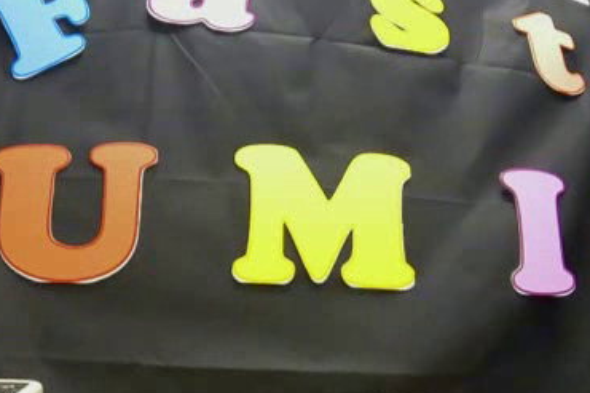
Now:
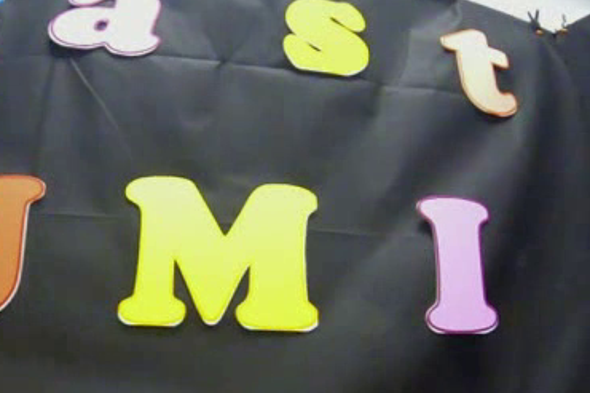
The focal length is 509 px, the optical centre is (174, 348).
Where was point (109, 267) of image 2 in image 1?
[222, 229]
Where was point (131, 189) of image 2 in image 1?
[240, 156]
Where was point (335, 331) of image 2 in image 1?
[431, 291]
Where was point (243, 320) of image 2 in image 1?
[347, 279]
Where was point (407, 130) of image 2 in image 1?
[488, 105]
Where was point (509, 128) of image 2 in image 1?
[579, 106]
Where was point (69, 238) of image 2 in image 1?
[183, 202]
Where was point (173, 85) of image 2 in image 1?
[271, 60]
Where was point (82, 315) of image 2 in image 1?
[197, 274]
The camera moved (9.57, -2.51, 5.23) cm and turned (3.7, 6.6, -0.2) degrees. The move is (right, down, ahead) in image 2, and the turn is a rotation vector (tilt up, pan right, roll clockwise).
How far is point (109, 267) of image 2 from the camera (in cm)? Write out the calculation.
Match in image 1: (222, 229)
Lens distortion: too large to triangulate
Estimated depth ~ 84.0 cm
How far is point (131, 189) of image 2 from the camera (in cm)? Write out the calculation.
Match in image 1: (240, 156)
Lens distortion: too large to triangulate
Estimated depth ~ 84.0 cm
